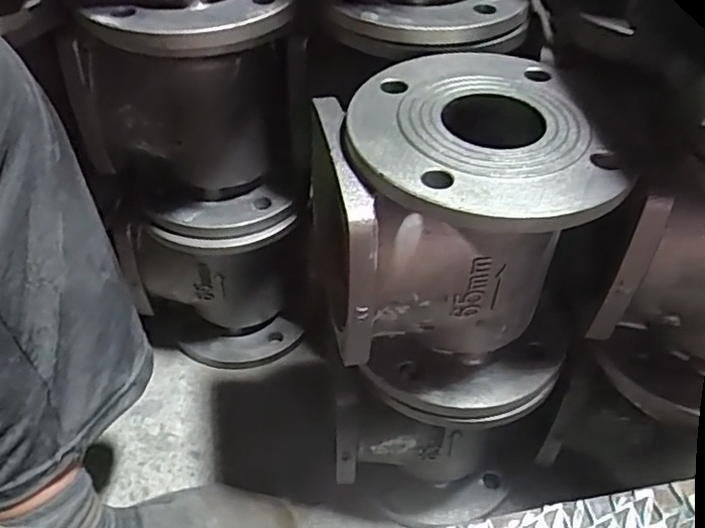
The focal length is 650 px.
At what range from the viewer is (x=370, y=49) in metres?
0.468

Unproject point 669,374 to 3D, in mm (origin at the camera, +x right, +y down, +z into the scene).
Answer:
(251, 88, 515)

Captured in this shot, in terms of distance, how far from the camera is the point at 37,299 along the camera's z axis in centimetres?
38.0

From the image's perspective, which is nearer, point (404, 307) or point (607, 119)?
point (404, 307)

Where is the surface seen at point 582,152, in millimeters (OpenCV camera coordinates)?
(135, -65, 381)

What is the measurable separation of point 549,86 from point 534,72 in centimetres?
1.9

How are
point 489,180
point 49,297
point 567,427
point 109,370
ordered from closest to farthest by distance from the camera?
point 489,180
point 49,297
point 109,370
point 567,427

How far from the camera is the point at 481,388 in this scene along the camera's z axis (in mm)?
475

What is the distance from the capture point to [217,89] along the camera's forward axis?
53.8 cm

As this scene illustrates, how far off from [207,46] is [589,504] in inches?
15.98

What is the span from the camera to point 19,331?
14.75 inches

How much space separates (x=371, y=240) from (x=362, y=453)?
0.263 metres

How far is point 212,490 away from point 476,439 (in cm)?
24.7

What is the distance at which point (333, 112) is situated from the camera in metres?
0.422

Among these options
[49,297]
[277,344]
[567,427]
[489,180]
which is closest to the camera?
[489,180]

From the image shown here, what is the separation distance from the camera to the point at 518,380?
0.484 metres

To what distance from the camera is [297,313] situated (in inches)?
29.36

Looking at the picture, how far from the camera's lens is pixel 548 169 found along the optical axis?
14.33 inches

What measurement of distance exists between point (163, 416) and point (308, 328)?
183 mm

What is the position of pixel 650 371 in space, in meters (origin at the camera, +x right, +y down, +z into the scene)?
(0.235, 0.085, 0.513)

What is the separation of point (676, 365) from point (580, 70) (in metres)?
0.243

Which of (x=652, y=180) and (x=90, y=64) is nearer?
(x=652, y=180)

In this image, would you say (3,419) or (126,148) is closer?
(3,419)
